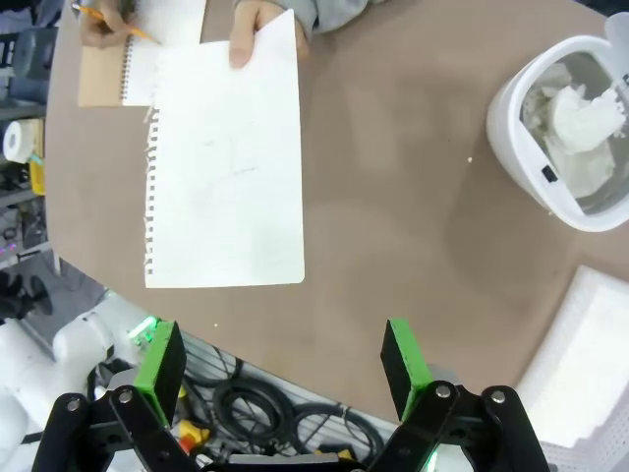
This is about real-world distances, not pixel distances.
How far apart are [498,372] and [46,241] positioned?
2738 mm

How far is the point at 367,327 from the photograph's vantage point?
1.449ft

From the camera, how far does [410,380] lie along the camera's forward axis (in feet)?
0.34

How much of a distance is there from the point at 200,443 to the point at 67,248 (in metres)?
0.60

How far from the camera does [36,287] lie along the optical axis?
2299 mm

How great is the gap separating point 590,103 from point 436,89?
17.2 centimetres

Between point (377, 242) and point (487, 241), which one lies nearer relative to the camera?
point (487, 241)

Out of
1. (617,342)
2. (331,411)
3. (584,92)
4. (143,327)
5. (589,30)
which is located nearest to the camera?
(584,92)

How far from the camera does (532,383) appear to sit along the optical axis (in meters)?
0.37

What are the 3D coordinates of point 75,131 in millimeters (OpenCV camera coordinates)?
(-436, -207, 524)

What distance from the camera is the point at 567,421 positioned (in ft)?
1.22

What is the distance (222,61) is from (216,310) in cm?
36.4

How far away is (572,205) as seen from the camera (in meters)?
0.21

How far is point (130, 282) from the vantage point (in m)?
0.57

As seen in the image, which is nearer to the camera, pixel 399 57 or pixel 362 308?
pixel 399 57

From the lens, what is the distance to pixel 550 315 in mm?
354

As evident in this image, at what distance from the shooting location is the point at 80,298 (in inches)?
81.48

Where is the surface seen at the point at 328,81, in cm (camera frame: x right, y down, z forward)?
(1.5, -18.0, 36.6)

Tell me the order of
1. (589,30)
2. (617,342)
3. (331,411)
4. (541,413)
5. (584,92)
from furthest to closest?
(331,411) → (541,413) → (617,342) → (589,30) → (584,92)

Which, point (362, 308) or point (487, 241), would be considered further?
point (362, 308)

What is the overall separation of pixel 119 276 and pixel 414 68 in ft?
1.89

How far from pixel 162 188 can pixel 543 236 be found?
0.38 m

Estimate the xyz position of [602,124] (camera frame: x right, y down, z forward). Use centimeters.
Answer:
(20.8, -8.7, 18.7)
